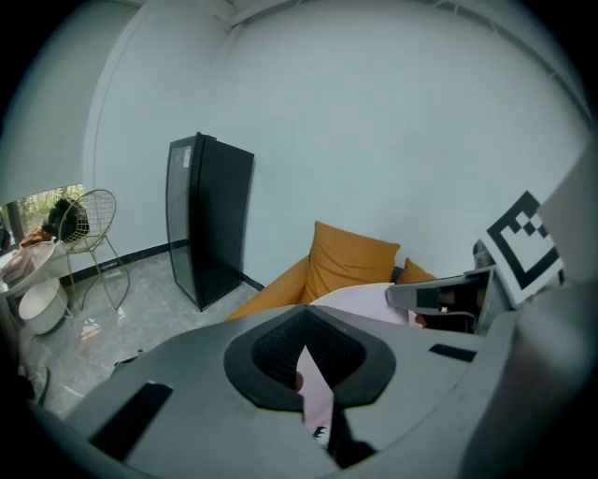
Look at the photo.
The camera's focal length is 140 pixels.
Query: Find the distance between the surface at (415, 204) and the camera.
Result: 20.7 in.
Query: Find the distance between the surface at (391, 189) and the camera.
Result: 22.0 in.
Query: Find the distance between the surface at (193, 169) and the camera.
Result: 19.9 in.
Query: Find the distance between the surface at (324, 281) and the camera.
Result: 21.1 in.
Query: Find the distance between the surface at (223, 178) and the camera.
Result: 26.2 in.
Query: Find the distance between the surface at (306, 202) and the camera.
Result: 29.6 in.
